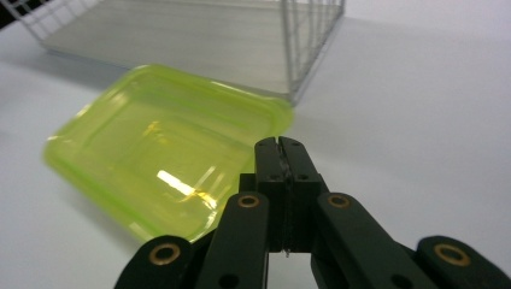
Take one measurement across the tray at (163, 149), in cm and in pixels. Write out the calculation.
Real size ≈ 11.1 cm
Edge pixels: (109, 212), (207, 79)
Apparent size = √((207 - 109)² + (212 - 79)²) = 165 px
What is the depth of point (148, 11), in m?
0.37
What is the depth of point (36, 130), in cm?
28.0
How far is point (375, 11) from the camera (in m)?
0.29
